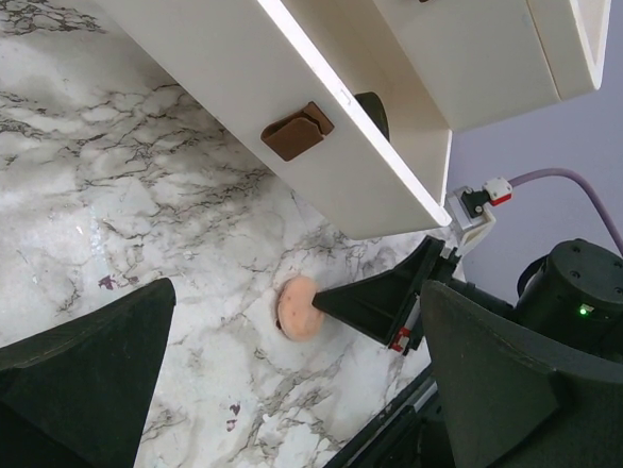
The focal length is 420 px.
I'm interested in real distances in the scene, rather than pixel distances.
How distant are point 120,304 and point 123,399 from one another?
0.026 meters

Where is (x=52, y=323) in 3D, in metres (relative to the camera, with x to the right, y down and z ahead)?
(-0.145, 0.050, 0.232)

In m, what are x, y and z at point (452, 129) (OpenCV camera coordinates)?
(0.110, -0.082, 0.323)

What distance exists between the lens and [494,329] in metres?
0.097

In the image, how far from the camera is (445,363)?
0.122 metres

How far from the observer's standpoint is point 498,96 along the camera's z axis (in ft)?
0.941

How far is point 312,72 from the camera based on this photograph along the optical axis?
0.203m

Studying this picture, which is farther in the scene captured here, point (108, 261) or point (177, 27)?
point (108, 261)

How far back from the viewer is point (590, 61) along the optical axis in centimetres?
25.4

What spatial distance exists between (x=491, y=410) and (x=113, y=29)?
0.322 meters

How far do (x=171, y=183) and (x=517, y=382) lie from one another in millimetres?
275

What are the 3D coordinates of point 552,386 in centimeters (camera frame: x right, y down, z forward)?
(4.0, 2.5, 6.7)

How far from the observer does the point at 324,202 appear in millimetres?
291

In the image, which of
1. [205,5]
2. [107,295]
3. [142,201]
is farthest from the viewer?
[142,201]

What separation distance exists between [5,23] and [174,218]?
148 mm

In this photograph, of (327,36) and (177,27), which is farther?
(327,36)

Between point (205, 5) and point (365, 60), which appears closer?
point (205, 5)

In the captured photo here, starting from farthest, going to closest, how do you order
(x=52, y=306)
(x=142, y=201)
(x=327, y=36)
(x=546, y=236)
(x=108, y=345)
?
(x=546, y=236), (x=327, y=36), (x=142, y=201), (x=52, y=306), (x=108, y=345)

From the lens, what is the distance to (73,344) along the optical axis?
8.8 cm

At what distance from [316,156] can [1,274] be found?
0.599ft

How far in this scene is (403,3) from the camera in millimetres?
252

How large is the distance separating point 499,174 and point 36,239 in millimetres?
650

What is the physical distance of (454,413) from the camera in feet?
0.375
